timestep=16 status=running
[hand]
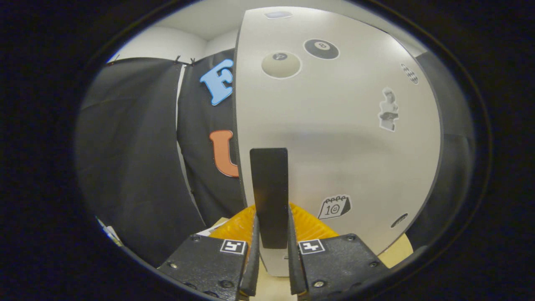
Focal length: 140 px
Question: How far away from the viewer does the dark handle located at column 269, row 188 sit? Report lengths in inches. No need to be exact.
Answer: 4 in

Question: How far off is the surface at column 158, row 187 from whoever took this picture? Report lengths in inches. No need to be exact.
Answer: 25 in

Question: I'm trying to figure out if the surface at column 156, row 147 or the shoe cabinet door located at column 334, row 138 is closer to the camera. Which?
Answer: the shoe cabinet door located at column 334, row 138

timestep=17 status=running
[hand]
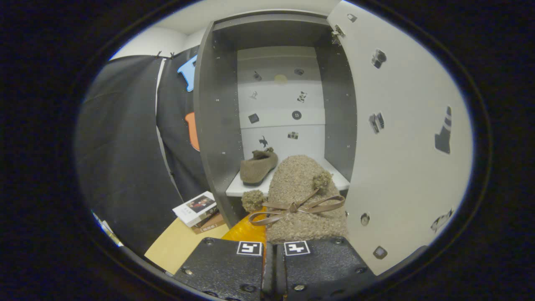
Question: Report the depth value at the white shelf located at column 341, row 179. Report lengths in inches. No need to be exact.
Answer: 14 in

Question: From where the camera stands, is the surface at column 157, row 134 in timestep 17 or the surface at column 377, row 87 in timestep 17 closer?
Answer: the surface at column 377, row 87 in timestep 17

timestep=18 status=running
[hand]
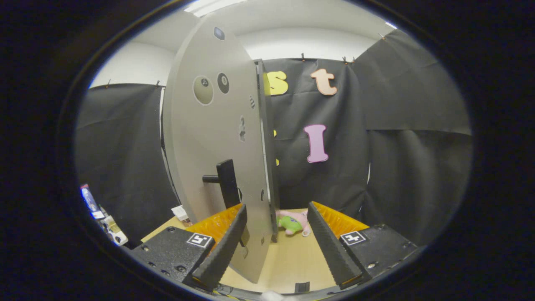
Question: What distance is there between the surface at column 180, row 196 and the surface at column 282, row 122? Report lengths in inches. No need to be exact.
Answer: 37 in

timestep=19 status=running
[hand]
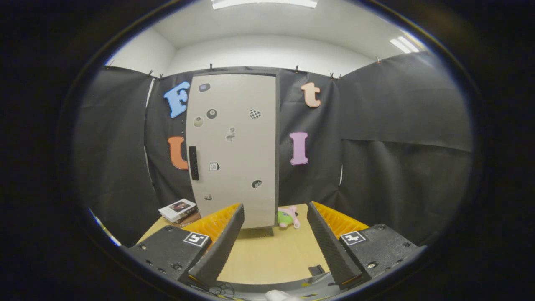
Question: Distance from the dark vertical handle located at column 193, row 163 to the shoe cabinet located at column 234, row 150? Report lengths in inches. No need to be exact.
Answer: 7 in

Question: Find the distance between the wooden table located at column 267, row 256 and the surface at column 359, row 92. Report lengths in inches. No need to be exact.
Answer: 57 in

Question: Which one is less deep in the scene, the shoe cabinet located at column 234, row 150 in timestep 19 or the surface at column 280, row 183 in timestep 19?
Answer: the shoe cabinet located at column 234, row 150 in timestep 19

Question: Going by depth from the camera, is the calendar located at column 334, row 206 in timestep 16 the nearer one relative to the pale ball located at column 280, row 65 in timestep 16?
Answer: no

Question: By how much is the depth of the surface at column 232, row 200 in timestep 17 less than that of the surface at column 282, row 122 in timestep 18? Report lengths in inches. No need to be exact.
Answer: 24 in

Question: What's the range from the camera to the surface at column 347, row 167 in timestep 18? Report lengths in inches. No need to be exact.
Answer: 39 in

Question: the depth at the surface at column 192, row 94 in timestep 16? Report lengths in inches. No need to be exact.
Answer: 31 in

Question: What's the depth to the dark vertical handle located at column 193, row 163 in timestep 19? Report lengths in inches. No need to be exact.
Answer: 19 in

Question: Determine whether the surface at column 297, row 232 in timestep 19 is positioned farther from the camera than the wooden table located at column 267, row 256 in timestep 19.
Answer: yes

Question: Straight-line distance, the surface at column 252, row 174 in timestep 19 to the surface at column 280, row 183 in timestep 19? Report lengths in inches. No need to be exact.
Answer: 26 in

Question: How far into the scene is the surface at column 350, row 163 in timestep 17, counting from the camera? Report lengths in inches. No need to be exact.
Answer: 13 in

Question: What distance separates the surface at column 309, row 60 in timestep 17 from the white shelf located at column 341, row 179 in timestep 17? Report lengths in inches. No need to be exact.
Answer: 22 in

